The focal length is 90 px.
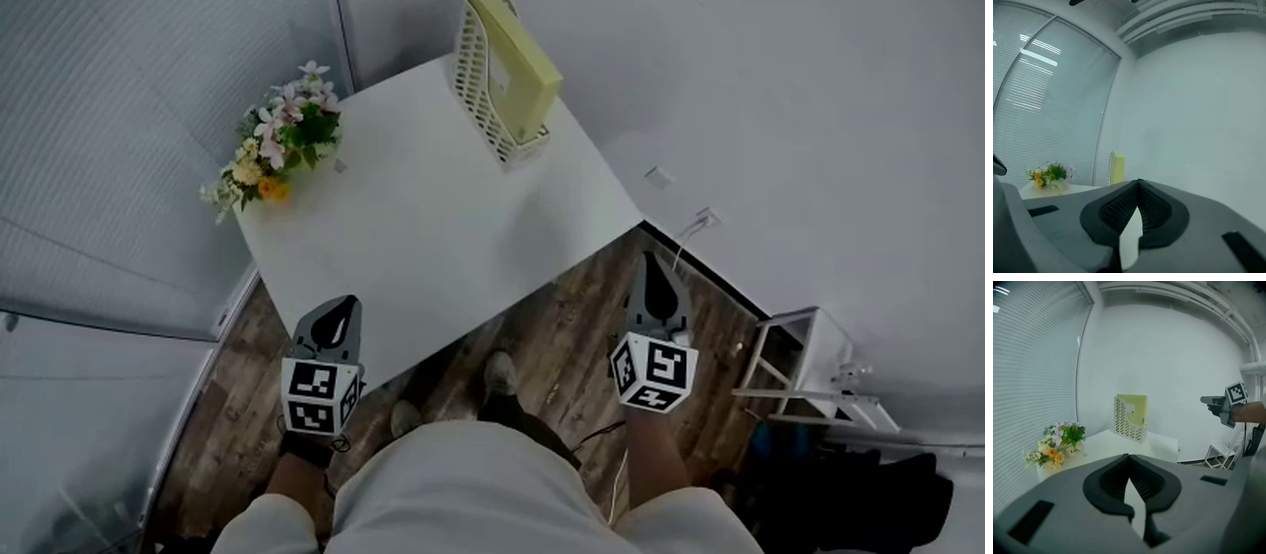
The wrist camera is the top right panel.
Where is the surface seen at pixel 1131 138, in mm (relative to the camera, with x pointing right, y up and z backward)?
(24, -25, -1056)

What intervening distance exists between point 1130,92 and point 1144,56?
80.2 centimetres

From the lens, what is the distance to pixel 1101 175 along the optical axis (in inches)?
41.70

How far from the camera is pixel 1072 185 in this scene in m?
0.600

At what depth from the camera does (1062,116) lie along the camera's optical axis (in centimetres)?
79.9

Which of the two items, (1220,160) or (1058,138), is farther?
(1058,138)

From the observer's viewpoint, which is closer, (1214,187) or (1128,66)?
(1214,187)

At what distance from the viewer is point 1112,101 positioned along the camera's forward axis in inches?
44.50

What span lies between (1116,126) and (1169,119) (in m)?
0.688

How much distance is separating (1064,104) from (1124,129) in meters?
0.744

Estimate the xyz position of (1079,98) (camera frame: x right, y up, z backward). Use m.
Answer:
(-0.552, 0.415, -0.888)

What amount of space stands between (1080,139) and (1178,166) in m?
0.993

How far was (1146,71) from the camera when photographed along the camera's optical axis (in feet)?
3.686

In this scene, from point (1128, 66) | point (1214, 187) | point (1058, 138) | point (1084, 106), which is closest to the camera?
point (1214, 187)

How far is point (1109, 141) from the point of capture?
1127 mm

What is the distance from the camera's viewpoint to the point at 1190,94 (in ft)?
2.151

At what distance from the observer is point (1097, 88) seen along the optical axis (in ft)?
3.319

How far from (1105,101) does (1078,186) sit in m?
0.961

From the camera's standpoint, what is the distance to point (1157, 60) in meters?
1.028

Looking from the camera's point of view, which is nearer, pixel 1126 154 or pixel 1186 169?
pixel 1186 169

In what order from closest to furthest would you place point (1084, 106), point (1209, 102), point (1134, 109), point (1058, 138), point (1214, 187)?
point (1214, 187) → point (1209, 102) → point (1058, 138) → point (1084, 106) → point (1134, 109)

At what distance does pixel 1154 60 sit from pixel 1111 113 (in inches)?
40.66

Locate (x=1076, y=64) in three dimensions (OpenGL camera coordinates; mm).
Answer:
(-629, 806, -790)
